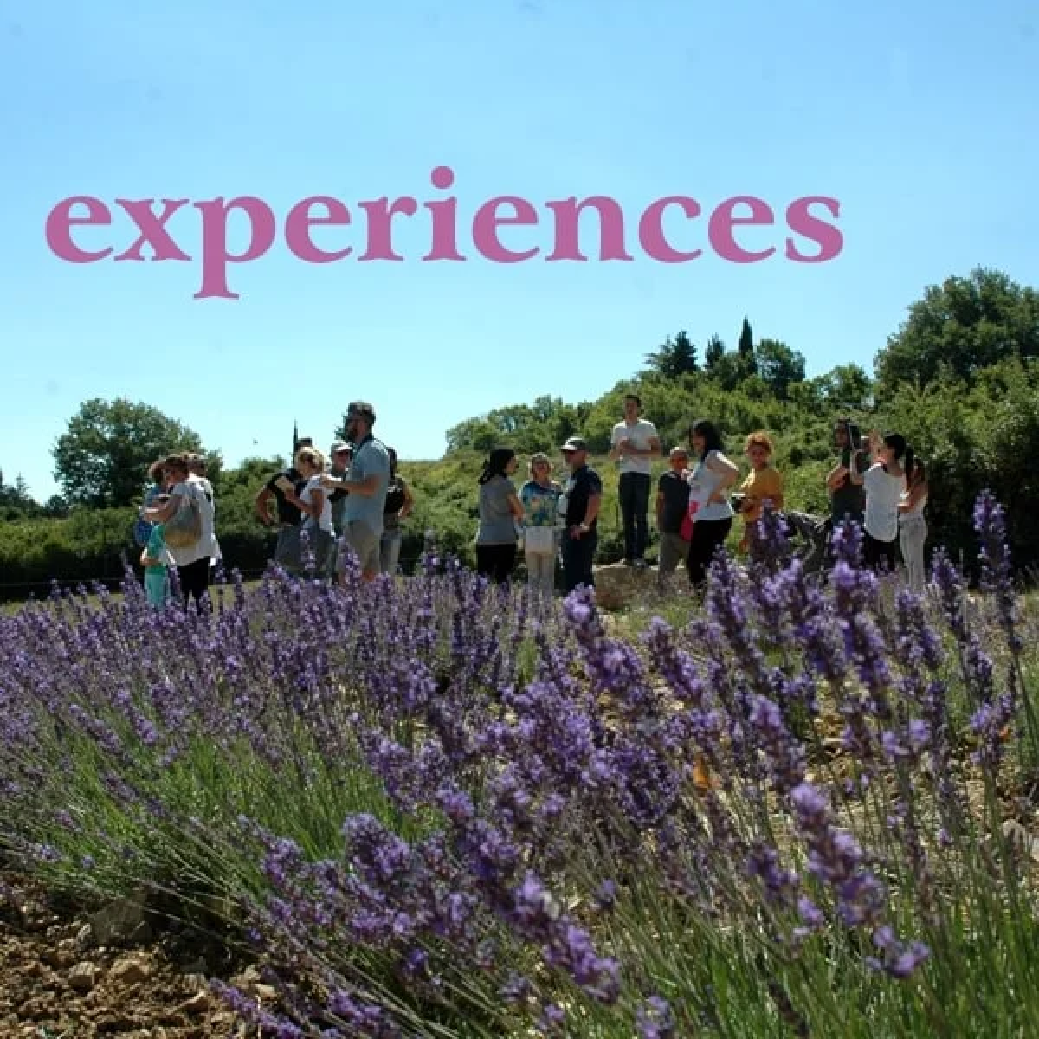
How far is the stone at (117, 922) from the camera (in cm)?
331.2
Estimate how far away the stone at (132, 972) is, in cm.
306.4
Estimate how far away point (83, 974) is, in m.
3.052
